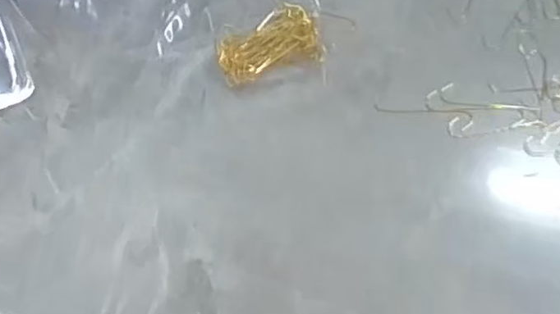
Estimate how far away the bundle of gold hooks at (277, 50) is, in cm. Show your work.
Edges: (218, 61), (317, 26)
True span ≈ 7.0 cm
Span in pixels = sqrt((317 - 218)^2 + (61 - 26)^2) = 105 px
Focal length ≈ 610 px
Distance = focal length * true span / span in pixels = 610 * 7.0 / 105 = 40.7 cm
